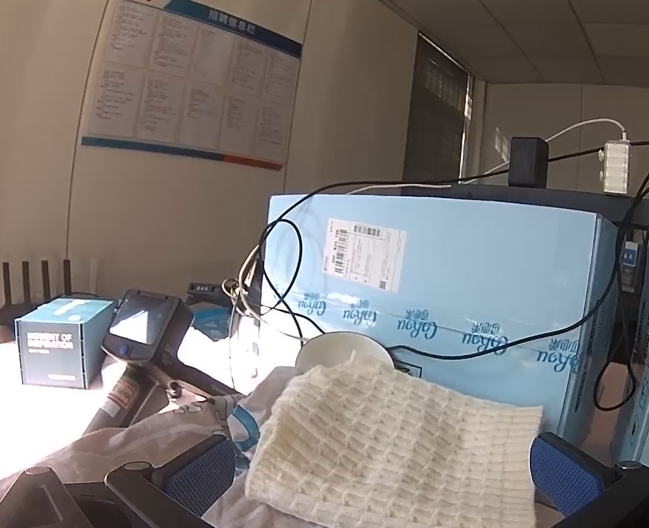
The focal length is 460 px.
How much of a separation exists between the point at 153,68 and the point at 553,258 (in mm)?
1985

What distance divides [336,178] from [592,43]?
222.9 cm

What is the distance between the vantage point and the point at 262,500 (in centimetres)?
31.0

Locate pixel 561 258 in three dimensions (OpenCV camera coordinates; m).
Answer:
(0.218, -0.010, 0.380)

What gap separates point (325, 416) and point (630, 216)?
360 millimetres

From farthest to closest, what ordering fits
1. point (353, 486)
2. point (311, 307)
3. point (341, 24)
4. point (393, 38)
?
1. point (393, 38)
2. point (341, 24)
3. point (311, 307)
4. point (353, 486)

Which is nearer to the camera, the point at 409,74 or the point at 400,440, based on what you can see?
the point at 400,440

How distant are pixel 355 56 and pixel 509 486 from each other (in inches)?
116.63

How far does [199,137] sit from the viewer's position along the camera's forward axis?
2088 mm

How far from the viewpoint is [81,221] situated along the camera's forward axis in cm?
170.2

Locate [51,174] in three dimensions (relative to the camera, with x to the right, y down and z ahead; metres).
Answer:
(-1.105, -0.392, 1.578)

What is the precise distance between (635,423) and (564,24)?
3248 millimetres

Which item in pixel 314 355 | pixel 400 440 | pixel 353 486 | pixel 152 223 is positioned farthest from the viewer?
pixel 152 223

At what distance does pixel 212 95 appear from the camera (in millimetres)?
2102

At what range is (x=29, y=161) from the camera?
149.5cm

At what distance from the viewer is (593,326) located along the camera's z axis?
0.38 m

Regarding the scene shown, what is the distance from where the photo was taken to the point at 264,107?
234.8 centimetres

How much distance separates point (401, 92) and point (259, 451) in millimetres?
3323

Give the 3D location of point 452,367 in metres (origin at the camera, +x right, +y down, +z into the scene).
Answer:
(0.136, 0.110, 0.464)

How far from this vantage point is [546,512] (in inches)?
12.12

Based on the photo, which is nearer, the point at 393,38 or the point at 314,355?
the point at 314,355

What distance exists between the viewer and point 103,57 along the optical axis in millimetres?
1654
